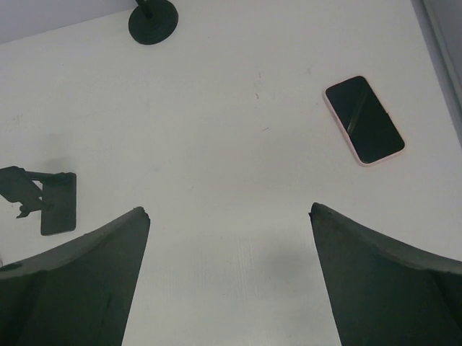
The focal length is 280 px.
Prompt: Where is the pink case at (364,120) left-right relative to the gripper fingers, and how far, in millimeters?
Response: 209 millimeters to the right or so.

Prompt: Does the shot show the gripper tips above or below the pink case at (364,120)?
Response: The gripper tips appear below the pink case at (364,120) in the shot.

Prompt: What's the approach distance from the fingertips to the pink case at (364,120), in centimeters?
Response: Close to 27 centimeters.

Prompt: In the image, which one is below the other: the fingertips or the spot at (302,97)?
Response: In the image, the fingertips are below the spot at (302,97).

